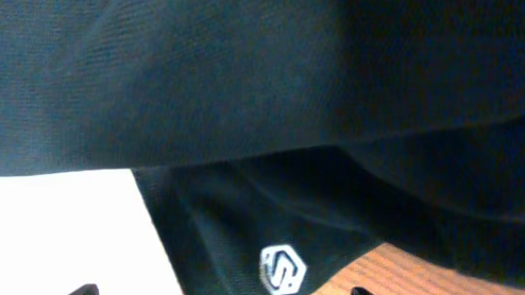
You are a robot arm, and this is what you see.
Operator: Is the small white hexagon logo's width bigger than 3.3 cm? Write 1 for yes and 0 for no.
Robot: 0
